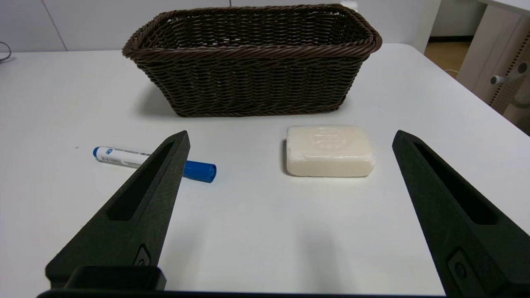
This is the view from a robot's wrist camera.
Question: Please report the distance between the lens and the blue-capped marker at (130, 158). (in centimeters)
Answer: Somewhere near 29.0 centimeters.

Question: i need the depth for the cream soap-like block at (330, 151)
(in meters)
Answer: About 0.266 meters.

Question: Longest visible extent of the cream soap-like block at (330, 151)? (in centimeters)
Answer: around 8.6 centimeters

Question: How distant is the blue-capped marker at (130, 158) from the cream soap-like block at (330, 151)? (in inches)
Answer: About 8.3 inches, straight-line.

